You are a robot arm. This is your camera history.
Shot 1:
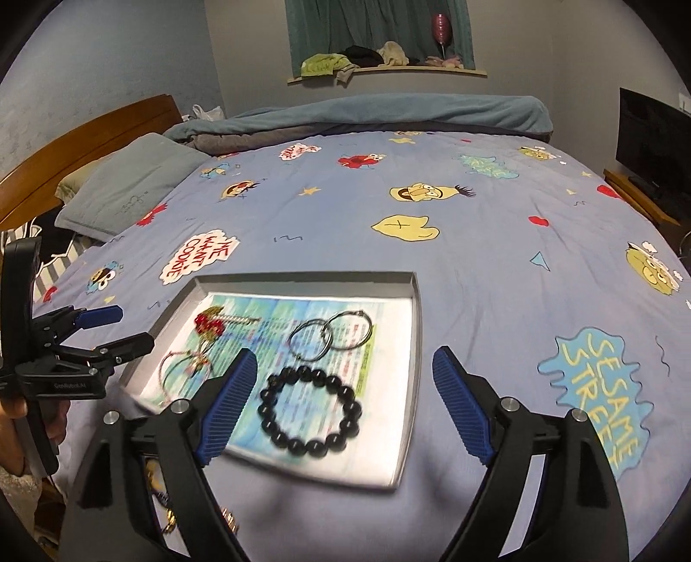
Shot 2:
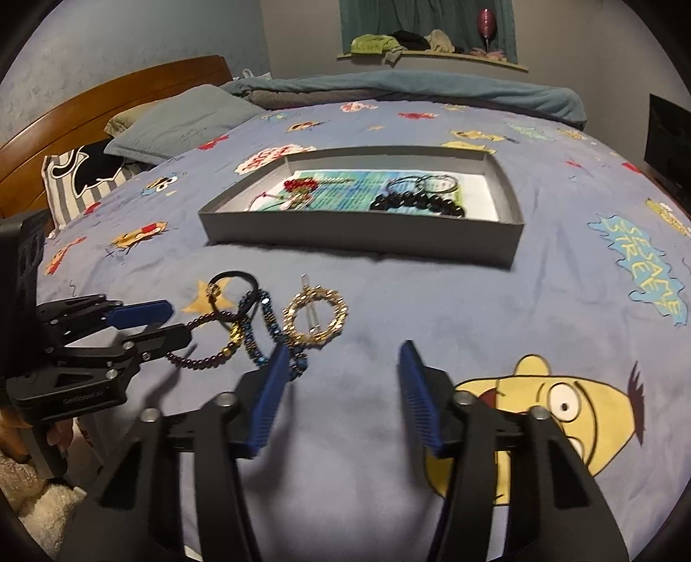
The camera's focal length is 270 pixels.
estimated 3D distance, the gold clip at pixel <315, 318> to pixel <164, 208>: 0.412 m.
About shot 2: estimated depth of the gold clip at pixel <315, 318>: 0.159 m.
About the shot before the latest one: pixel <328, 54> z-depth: 1.537 m.
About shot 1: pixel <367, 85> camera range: 1.670 m.
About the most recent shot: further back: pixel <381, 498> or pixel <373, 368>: Pixel <373, 368>.
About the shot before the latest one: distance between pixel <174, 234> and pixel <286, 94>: 1.948 m.
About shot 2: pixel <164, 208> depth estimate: 0.389 m.
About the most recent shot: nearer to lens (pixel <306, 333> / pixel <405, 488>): Pixel <405, 488>.
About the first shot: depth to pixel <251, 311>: 0.302 m.
